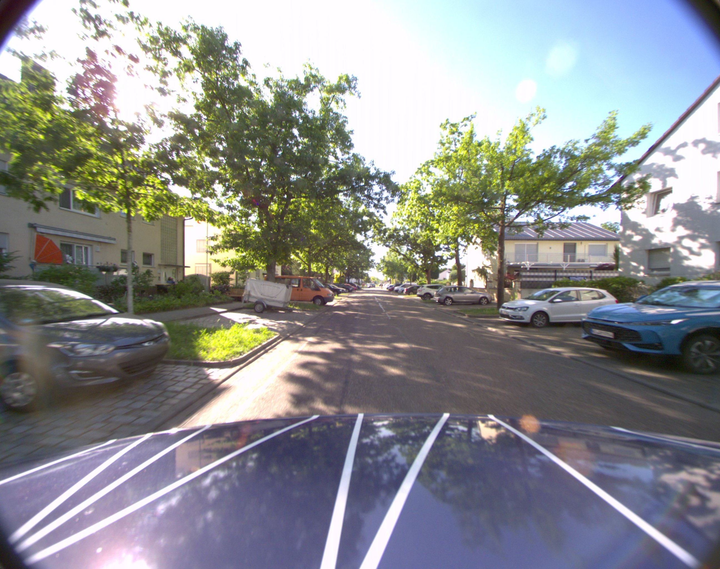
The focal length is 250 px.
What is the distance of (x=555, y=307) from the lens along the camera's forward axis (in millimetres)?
9089

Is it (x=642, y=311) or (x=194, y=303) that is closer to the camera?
(x=642, y=311)

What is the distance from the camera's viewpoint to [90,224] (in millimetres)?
12734

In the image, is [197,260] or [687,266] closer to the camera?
[687,266]

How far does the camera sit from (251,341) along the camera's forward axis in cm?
654

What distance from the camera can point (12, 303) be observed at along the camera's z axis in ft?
11.6

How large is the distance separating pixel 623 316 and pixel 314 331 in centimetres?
827

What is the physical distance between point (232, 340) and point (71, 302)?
292 centimetres

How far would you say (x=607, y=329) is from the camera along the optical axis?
5.28 meters

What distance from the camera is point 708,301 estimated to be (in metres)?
5.05

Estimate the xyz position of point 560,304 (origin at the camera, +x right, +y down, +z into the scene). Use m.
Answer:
(7.02, 0.62, 8.92)

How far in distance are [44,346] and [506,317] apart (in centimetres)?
1155

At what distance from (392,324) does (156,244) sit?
54.7 feet

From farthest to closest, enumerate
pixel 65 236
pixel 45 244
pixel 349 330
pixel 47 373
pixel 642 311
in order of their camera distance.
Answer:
1. pixel 65 236
2. pixel 45 244
3. pixel 349 330
4. pixel 642 311
5. pixel 47 373

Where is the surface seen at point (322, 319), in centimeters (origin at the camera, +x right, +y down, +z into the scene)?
(-184, 154, 1199)

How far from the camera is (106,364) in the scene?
327 cm

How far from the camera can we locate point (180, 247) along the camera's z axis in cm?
1894

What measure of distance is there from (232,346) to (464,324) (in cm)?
938

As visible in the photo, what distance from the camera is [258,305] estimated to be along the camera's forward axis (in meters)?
12.5

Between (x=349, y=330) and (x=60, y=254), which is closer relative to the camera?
(x=349, y=330)

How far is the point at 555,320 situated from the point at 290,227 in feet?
41.7

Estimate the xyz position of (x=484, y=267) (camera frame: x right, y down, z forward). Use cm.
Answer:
(1340, -214, 2742)

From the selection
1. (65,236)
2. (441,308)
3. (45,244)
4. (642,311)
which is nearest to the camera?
(642,311)
